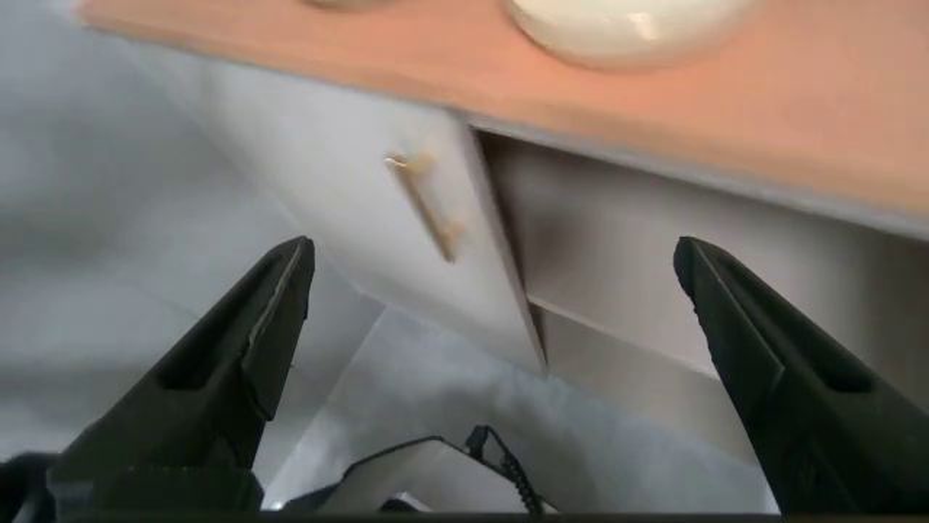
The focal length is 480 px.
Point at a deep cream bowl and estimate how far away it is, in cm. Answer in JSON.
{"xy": [653, 38], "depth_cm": 22.7}
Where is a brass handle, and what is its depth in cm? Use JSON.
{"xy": [411, 169], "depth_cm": 39.6}
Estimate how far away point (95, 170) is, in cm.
53.2
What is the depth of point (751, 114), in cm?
19.7
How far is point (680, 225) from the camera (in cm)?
56.4
